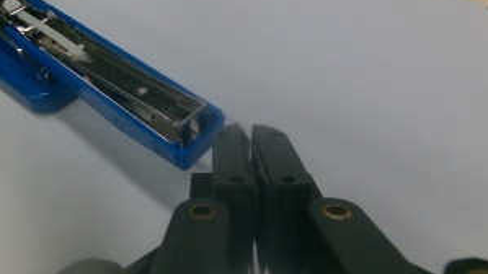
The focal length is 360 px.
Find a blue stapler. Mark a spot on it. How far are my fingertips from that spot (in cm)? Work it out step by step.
Where the fingertips would meet: pixel (242, 152), depth: about 11.2 cm
Blue stapler: pixel (38, 54), depth: about 15.8 cm
Ahead = object depth - fingertip depth = 15.8 - 11.2 = 4.6 cm
Right of the fingertips: about -8.8 cm
Down from the fingertips: about -4.1 cm
Total distance = sqrt(ahead^2 + right^2 + down^2) = sqrt(4.6^2 + (-8.8)^2 + (-4.1)^2) = 10.7 cm
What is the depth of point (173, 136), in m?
0.12
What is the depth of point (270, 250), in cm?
7.6
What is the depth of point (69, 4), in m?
0.23
